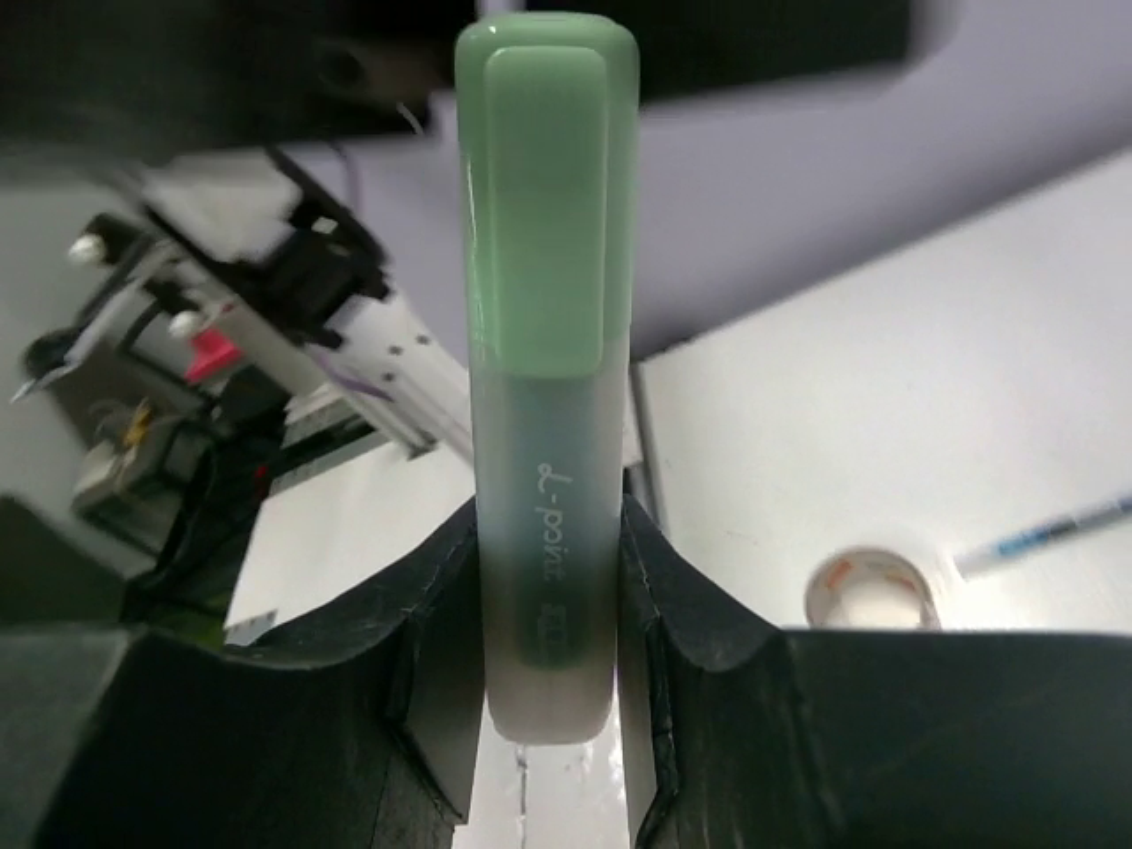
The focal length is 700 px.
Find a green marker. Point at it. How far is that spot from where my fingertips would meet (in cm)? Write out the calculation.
Where the fingertips would meet: pixel (554, 508), depth ~ 14.9 cm
Green marker: pixel (543, 80), depth ~ 8.3 cm
Ahead = object depth - fingertip depth = 8.3 - 14.9 = -6.6 cm
Right of the fingertips ~ 0.1 cm
Down from the fingertips ~ -6.0 cm
Distance = sqrt(ahead**2 + right**2 + down**2) = sqrt((-6.6)**2 + 0.1**2 + (-6.0)**2) = 8.9 cm
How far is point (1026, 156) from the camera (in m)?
0.702
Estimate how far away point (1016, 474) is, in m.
0.527
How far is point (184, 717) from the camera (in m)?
0.037
